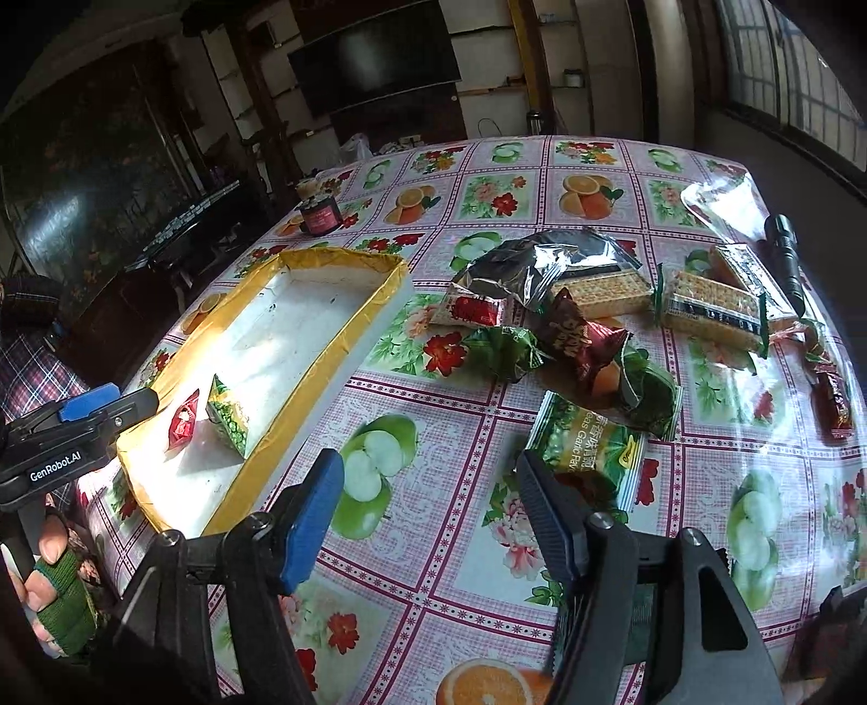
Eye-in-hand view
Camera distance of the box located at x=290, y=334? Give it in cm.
31.1 cm
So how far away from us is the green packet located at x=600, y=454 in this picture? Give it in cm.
15.0 cm
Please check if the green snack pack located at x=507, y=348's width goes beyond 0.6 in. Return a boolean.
true
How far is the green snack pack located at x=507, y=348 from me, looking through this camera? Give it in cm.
19.7 cm
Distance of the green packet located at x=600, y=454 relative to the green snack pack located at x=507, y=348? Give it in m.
0.083 m
